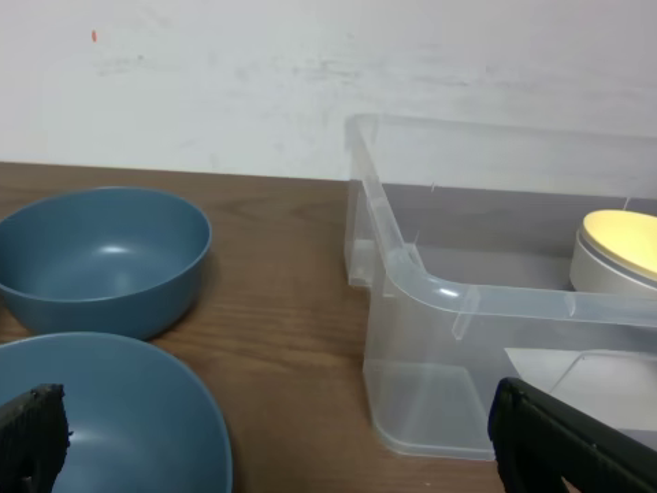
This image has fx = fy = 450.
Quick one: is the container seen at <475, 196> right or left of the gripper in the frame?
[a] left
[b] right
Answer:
b
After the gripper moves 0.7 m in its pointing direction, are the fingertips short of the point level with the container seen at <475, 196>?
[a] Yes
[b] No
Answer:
b
